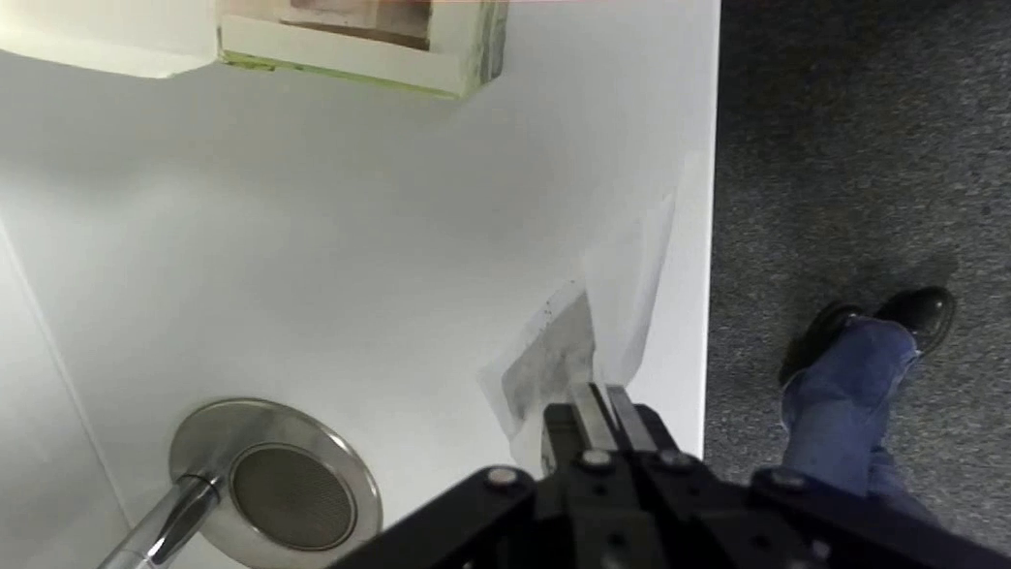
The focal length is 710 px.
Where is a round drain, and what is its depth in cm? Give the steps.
Position in the image: (293, 500)
Edge pixels: (244, 455), (341, 541)
Size in the image = √((341 − 244)² + (541 − 455)²) = 130 px
Real size ≈ 12.8 cm
Depth = focal length × real size ÷ size in the image = 710 × 12.8 ÷ 130 = 69.9 cm
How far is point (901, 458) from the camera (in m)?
1.787
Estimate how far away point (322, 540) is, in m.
0.712
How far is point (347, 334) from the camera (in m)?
0.587
